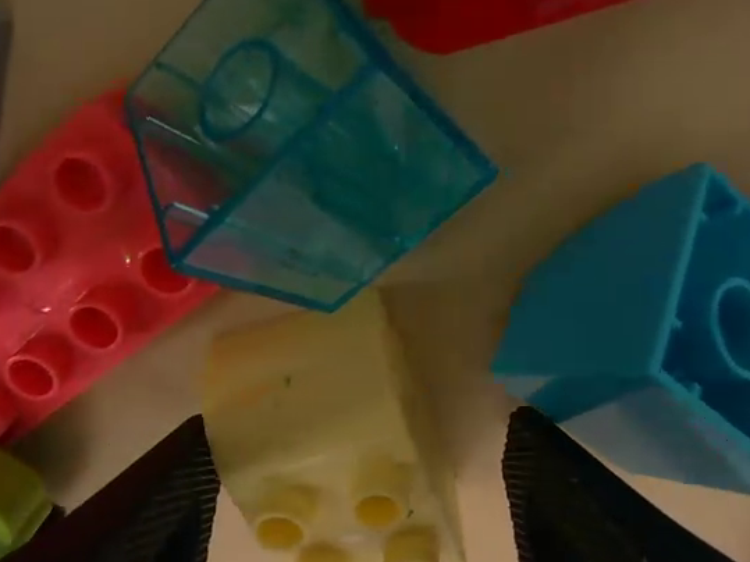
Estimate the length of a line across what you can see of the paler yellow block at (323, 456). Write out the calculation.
True size ≈ 3.6 cm
Endpoints: (227, 487), (432, 423)
Size in the image = √((432 − 227)² + (487 − 423)²) = 215 px
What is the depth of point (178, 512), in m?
0.07
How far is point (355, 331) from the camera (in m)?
0.09
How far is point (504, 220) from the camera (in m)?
0.09
